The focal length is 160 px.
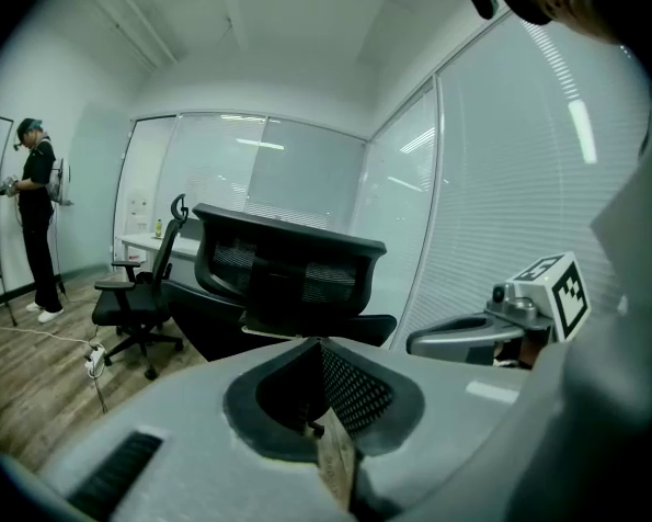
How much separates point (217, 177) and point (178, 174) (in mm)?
566

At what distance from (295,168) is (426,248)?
1.617 m

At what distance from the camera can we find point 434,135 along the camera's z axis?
2.458 ft

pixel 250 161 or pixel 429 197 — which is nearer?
pixel 429 197

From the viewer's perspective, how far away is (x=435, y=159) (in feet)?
2.472

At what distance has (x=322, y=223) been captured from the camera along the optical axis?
1.895m

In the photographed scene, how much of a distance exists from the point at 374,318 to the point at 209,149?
236.3 cm

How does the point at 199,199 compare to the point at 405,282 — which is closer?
the point at 405,282

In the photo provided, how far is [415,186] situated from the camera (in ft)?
3.024

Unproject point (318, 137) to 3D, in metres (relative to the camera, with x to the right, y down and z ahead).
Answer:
(-0.079, -1.468, 1.694)

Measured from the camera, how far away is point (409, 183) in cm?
99.0

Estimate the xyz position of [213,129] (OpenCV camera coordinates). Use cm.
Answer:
(-135.2, -159.5, 143.1)

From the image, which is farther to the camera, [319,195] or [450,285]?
[319,195]

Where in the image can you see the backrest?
(292, 268)

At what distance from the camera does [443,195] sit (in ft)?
2.367

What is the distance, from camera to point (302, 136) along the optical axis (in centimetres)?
166.1

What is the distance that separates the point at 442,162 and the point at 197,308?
3.810 feet

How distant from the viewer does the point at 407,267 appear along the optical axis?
3.025ft
